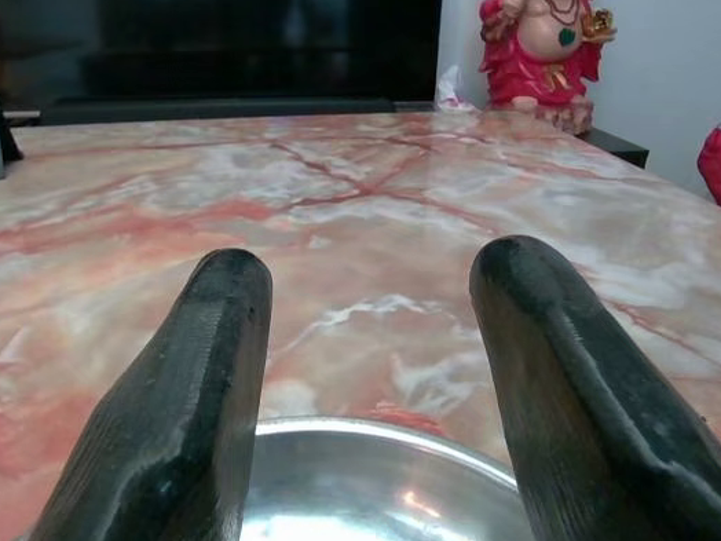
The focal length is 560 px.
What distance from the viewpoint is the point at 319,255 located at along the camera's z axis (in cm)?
39.2

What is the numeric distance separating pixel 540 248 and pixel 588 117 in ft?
4.484

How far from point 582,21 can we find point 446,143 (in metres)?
0.818

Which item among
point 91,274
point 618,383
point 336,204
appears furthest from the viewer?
point 336,204

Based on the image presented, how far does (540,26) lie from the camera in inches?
48.32

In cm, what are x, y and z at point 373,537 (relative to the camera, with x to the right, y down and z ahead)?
(0.4, 8.8, 18.7)

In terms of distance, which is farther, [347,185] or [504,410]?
[347,185]

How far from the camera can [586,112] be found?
4.309ft

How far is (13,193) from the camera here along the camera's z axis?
49.7cm

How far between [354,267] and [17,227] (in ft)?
0.903

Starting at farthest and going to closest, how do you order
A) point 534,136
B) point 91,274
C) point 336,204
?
point 534,136 → point 336,204 → point 91,274

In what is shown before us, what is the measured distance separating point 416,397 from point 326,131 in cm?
51.4

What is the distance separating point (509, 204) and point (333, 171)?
17.9cm

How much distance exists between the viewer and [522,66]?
1274 millimetres

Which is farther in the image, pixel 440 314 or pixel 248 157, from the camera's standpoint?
pixel 248 157

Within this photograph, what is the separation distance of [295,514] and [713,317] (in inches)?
10.61

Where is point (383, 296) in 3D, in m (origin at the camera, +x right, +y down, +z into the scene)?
(0.014, 0.016, 0.343)

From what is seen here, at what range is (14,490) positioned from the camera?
0.696ft

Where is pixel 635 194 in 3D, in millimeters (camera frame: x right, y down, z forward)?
(249, -69, 513)

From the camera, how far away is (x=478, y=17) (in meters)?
1.340

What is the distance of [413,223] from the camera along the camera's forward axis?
0.445 m

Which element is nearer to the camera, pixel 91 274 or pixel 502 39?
pixel 91 274

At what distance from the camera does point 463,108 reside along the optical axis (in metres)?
1.325
